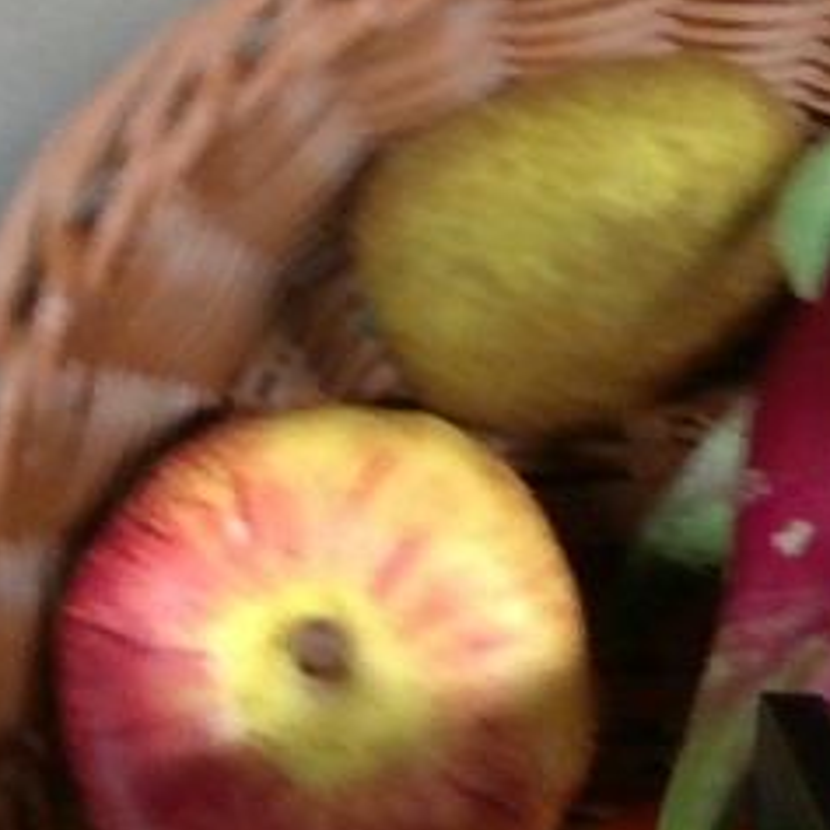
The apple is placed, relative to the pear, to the left in this shot.
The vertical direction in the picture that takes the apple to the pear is up.
